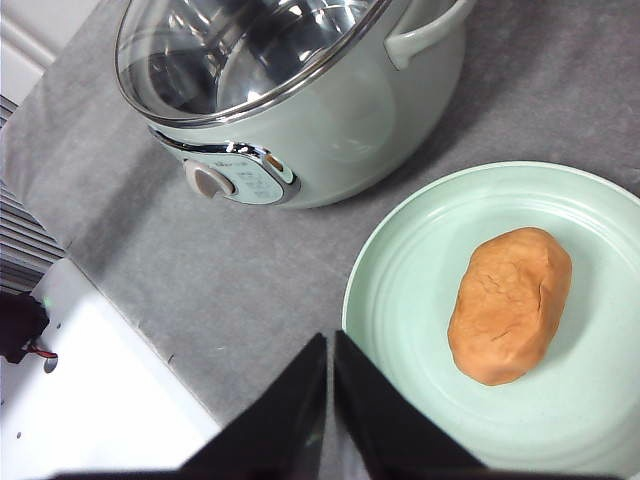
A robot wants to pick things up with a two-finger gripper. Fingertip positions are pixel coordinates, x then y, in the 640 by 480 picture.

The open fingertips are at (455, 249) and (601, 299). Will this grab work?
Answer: Yes

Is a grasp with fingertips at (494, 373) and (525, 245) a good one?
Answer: No

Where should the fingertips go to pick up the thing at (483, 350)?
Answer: [[448, 288], [580, 330]]

